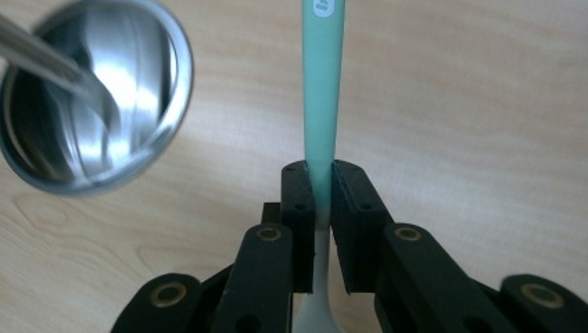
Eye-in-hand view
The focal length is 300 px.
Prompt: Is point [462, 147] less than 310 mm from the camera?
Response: yes

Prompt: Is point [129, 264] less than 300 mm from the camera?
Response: yes

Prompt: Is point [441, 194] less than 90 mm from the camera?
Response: no

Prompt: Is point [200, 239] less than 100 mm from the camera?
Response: no

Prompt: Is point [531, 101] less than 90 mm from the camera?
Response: no

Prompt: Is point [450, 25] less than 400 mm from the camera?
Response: yes

